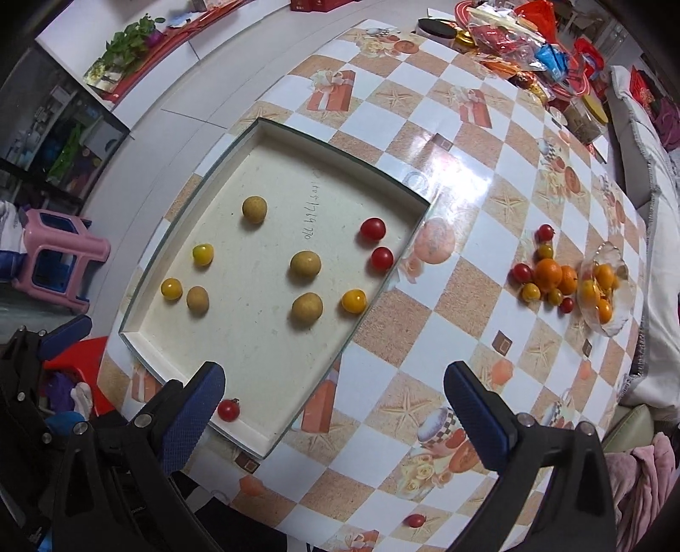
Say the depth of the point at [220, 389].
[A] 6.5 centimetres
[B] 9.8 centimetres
[B]
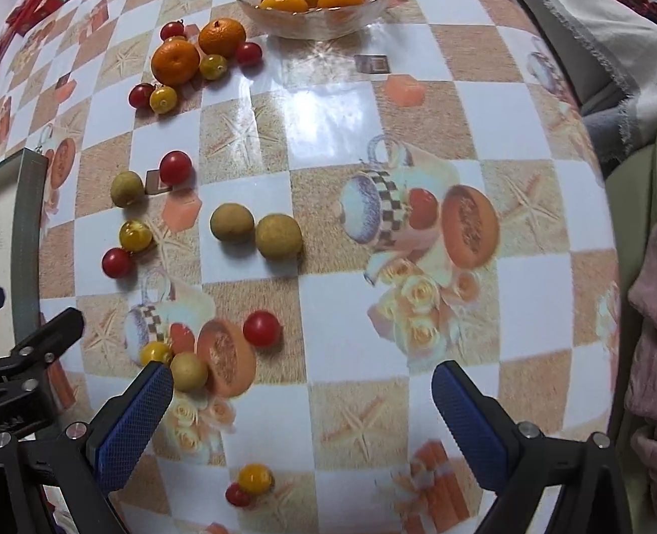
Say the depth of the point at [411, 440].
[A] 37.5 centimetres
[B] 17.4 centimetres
[B]
